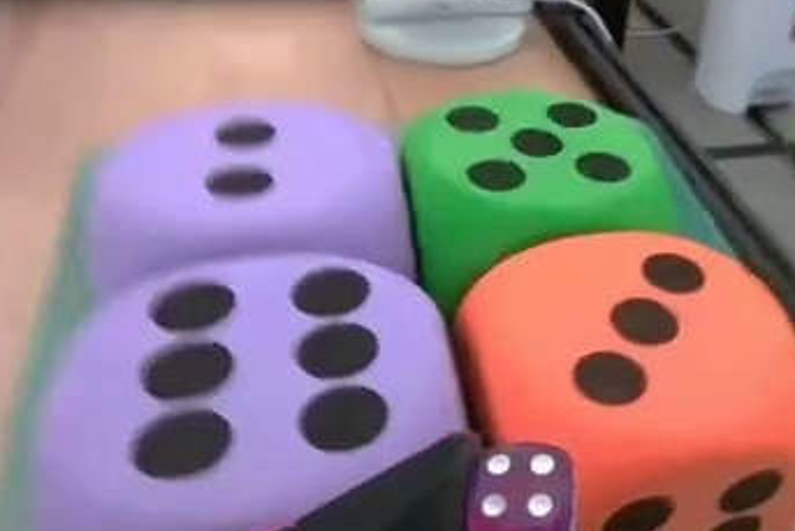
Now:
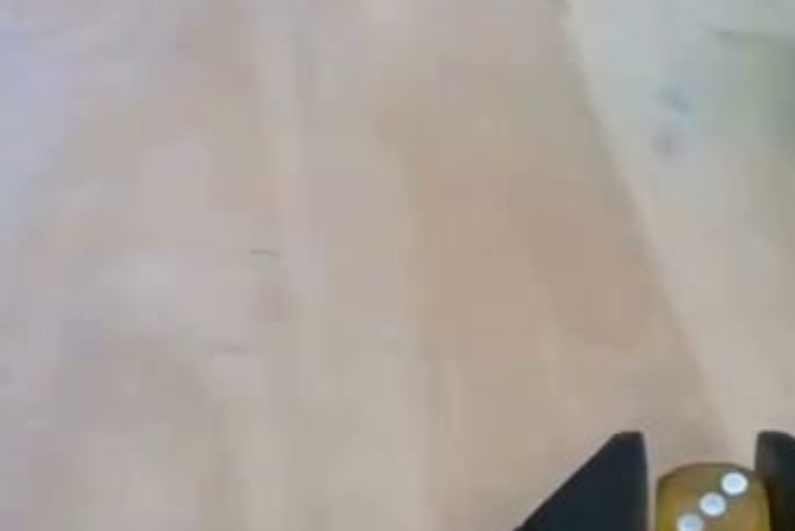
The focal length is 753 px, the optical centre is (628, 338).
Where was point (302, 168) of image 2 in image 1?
out of view
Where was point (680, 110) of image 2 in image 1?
out of view
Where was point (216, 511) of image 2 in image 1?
out of view
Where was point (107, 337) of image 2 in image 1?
out of view
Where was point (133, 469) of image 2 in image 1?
out of view
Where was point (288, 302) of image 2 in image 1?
out of view
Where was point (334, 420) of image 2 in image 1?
out of view
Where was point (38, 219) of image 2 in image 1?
out of view
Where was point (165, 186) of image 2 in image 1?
out of view
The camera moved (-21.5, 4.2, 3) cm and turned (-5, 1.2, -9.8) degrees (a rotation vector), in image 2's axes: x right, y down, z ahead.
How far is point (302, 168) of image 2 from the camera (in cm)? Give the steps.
Match in image 1: out of view, so can't triangulate
Estimated depth ~ 13.6 cm
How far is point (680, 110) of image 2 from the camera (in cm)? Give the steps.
Match in image 1: out of view, so can't triangulate
Estimated depth ~ 18.1 cm
